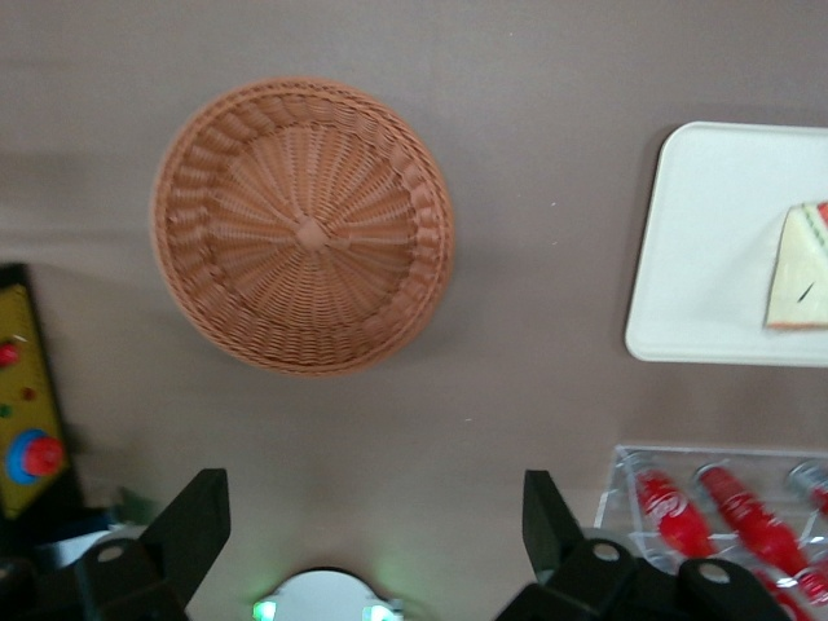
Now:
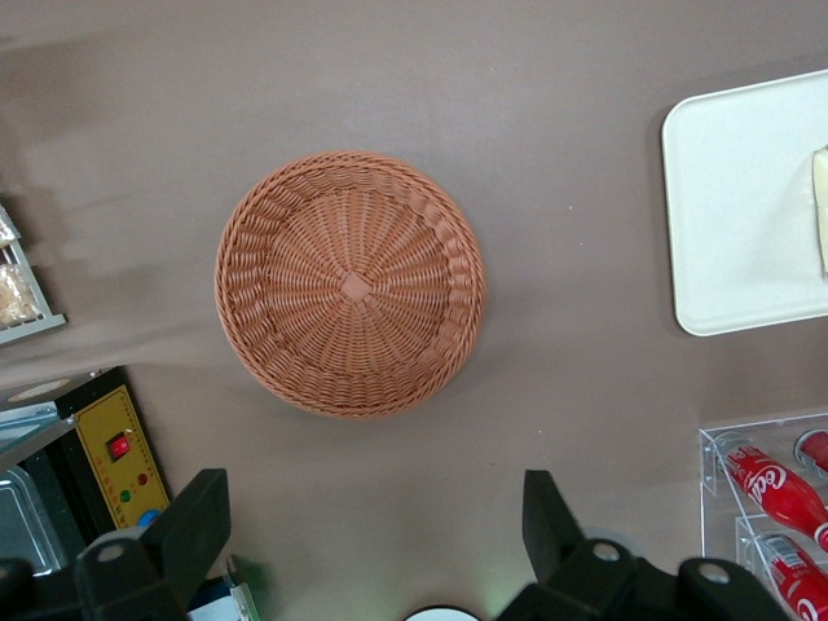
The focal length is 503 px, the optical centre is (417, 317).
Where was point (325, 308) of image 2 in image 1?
[274, 250]
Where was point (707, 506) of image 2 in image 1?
[604, 515]
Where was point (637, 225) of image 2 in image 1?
[612, 238]
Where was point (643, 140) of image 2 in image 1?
[641, 153]
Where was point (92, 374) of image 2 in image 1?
out of view
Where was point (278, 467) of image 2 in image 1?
[189, 406]
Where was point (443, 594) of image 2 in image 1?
[337, 557]
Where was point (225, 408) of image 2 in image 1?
[140, 333]
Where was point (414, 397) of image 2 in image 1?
[351, 365]
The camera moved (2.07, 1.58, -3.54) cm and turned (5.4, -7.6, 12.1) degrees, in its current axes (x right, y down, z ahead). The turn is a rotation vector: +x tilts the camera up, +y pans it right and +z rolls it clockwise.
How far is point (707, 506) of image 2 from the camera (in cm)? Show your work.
In image 1: (604, 515)
Lens distortion: small
Without the rotation = (604, 515) rotated by (-5.4, 7.6, -12.1) degrees = (742, 531)
Parallax in x = 742 − 707 = 35 px
Pixels from centre = 742 − 417 = 325 px
Depth = (focal length × move right − pixels from centre × move ahead) ÷ parallax = (503 × 2.07 − 325 × (-3.54)) ÷ 35 = (1041.21 − (-1150.5)) ÷ 35 = 2191.71 ÷ 35 = 62.6 cm
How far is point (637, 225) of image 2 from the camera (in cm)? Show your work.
In image 1: (612, 238)
Lens distortion: small
Without the rotation = (612, 238) rotated by (-5.4, 7.6, -12.1) degrees = (672, 234)
Parallax in x = 672 − 637 = 35 px
Pixels from centre = 672 − 417 = 255 px
Depth = (focal length × move right − pixels from centre × move ahead) ÷ parallax = (503 × 2.07 − 255 × (-3.54)) ÷ 35 = (1041.21 − (-902.7)) ÷ 35 = 1943.91 ÷ 35 = 55.5 cm
